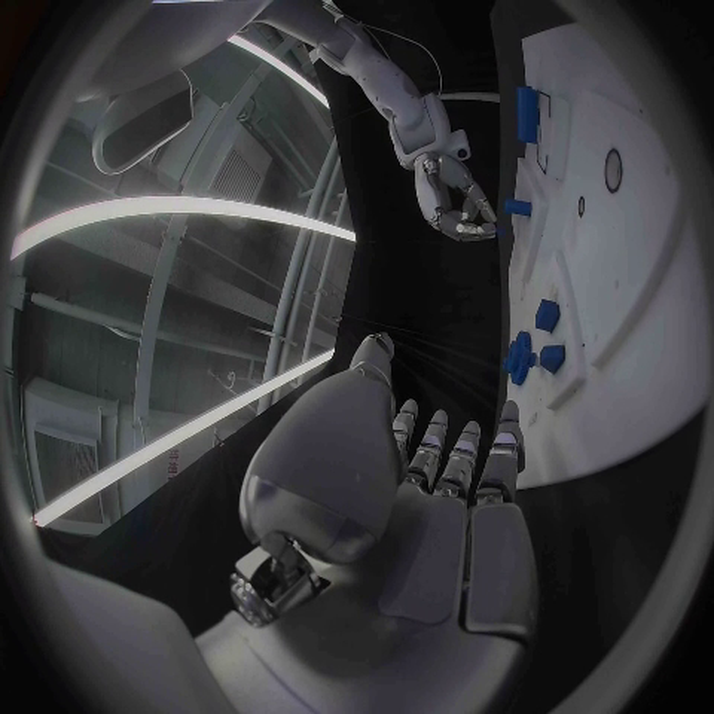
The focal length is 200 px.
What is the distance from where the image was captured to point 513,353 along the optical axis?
207 mm

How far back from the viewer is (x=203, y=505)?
620mm

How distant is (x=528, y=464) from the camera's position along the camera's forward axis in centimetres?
13.6

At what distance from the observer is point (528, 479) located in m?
0.128
